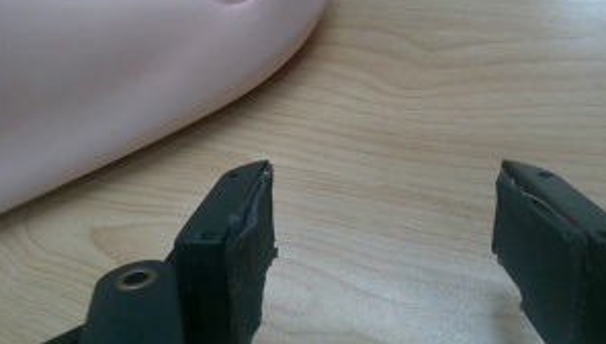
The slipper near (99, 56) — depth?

Around 0.171m.

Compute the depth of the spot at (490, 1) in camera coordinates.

Around 0.199m.

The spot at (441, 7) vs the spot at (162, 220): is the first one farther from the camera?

Yes.

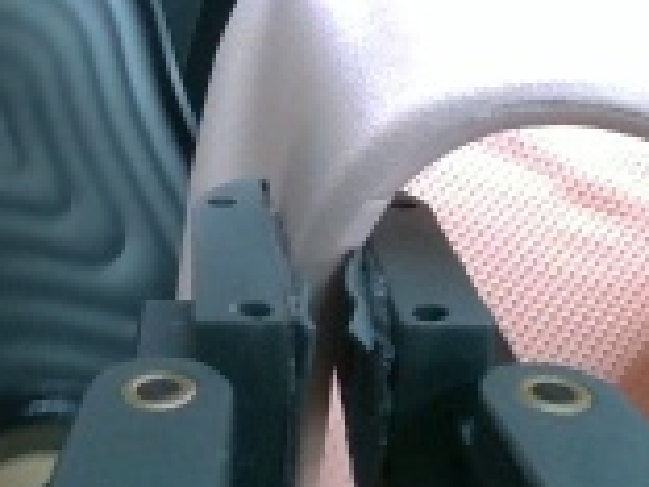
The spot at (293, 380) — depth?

Around 0.084m.

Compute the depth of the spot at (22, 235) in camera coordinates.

Around 0.332m.

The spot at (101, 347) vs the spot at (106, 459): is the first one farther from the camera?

Yes.

